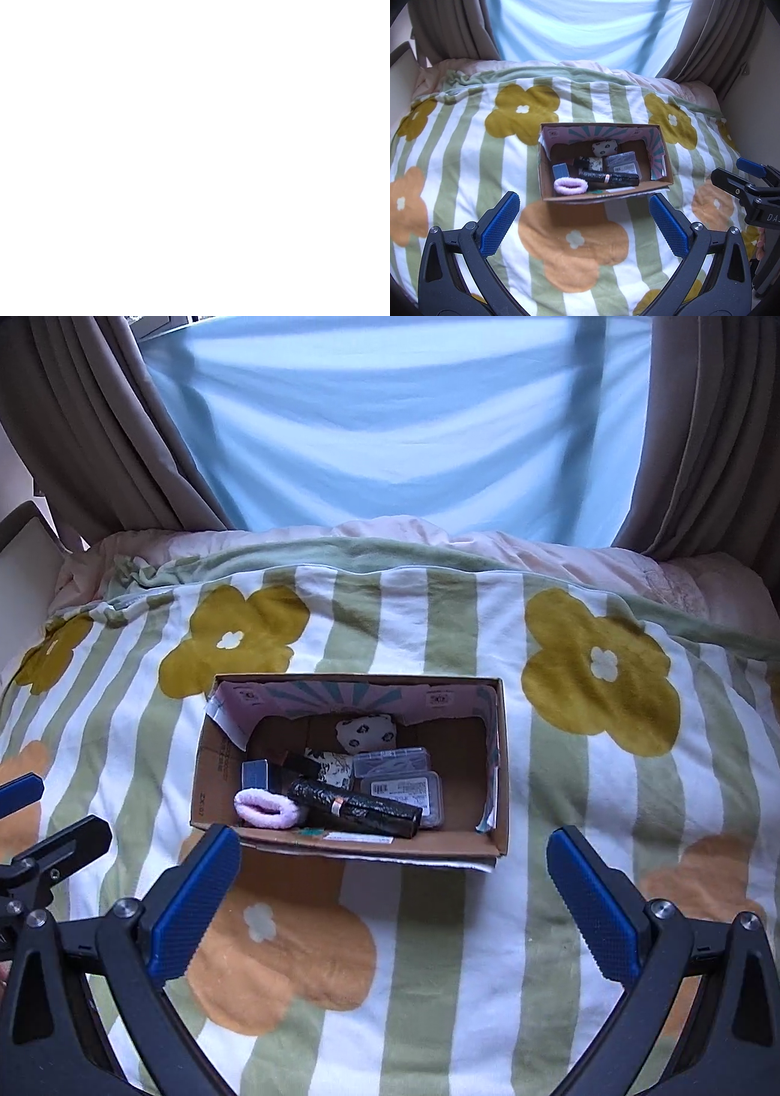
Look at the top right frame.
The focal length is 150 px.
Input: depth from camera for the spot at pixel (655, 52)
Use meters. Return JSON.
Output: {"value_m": 0.731}
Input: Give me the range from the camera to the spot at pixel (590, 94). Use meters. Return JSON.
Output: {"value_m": 0.512}
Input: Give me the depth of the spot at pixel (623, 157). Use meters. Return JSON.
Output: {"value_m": 0.430}
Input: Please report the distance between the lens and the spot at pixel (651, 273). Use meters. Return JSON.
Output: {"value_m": 0.302}
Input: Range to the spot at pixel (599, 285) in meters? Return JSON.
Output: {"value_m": 0.278}
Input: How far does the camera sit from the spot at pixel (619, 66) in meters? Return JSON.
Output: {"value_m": 0.851}
